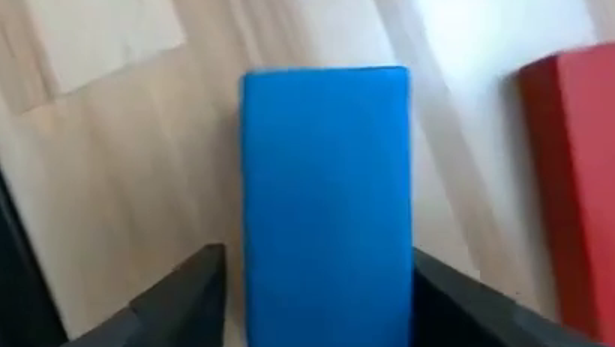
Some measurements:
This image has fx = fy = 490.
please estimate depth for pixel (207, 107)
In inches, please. ~4.4 inches
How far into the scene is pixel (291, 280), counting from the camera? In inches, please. ~3.5 inches
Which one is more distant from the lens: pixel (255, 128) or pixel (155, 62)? pixel (155, 62)
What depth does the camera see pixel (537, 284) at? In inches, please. ~4.6 inches
